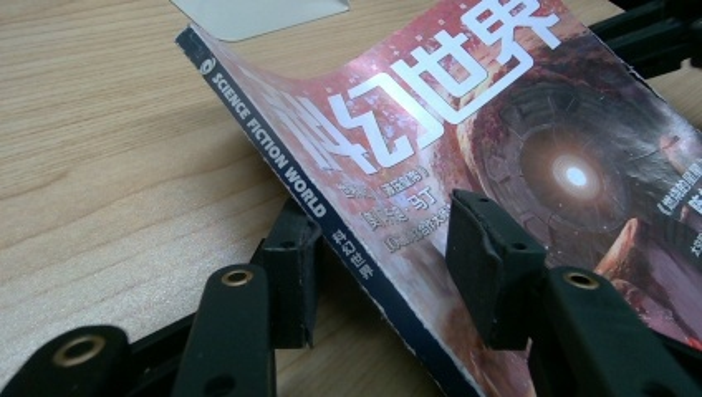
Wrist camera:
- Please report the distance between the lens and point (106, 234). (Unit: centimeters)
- approx. 9.8 cm
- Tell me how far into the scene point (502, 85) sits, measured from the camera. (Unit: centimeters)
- approx. 16.1 cm
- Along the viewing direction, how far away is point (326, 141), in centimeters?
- approx. 11.3 cm
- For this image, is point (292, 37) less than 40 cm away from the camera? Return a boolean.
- true
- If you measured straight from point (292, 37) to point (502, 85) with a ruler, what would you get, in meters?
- approx. 0.103 m
